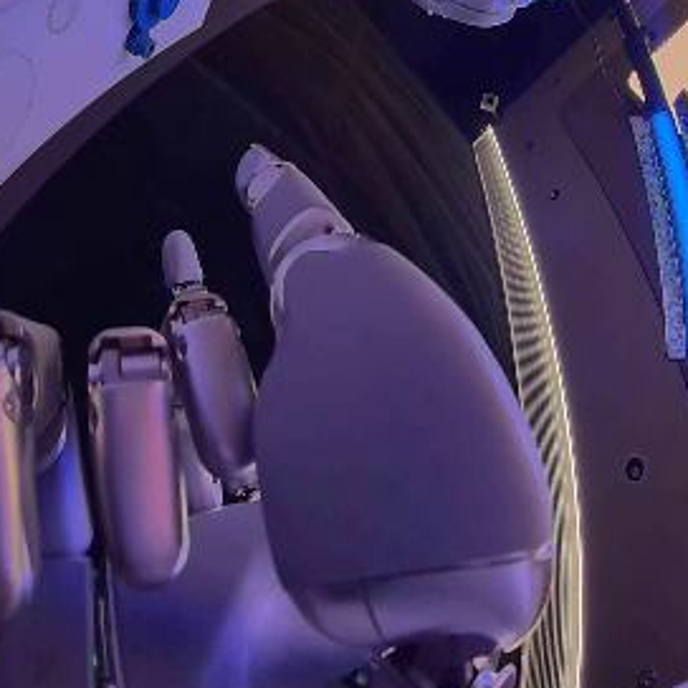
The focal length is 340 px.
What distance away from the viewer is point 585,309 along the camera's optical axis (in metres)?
1.29

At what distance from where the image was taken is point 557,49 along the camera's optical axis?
6.499 feet

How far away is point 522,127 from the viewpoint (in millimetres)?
2104

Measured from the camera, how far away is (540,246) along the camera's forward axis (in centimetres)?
161.9

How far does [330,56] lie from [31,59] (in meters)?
1.45

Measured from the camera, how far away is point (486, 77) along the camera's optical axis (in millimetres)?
2275

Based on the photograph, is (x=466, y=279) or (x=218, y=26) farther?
(x=466, y=279)

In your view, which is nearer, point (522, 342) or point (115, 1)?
point (115, 1)

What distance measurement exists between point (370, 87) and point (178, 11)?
4.664 ft

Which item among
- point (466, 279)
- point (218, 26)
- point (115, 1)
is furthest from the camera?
point (466, 279)

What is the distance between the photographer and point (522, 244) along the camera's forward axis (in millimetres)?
1725

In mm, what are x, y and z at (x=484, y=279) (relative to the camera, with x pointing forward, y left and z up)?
(1541, -662, 228)

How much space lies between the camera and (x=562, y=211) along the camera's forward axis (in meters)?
1.56

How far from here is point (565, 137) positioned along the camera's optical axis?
5.607 feet

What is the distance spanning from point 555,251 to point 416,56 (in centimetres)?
165.3

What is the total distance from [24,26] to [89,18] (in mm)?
61

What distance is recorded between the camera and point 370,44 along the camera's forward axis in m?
1.81

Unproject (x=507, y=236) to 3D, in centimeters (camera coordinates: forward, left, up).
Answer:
(184.5, -95.6, 47.0)

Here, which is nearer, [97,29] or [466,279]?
[97,29]

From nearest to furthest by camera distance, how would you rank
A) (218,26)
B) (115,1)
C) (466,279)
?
(115,1)
(218,26)
(466,279)

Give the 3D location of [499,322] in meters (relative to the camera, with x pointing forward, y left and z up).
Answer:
(1.511, -0.718, 0.067)

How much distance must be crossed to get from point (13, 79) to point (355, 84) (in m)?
1.47

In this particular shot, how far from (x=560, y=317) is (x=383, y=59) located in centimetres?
155.1
